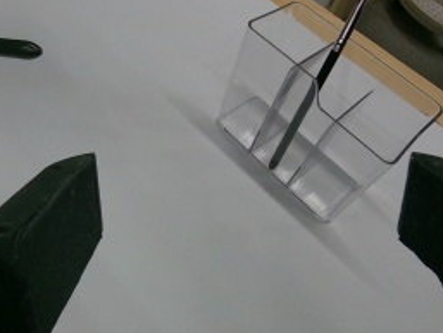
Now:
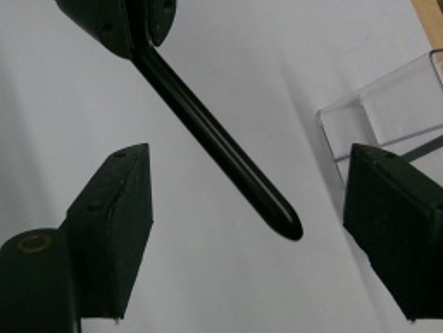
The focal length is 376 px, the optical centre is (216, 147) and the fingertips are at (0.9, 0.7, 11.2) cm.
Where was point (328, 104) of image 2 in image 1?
[220, 108]
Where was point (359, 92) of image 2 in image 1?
[236, 79]
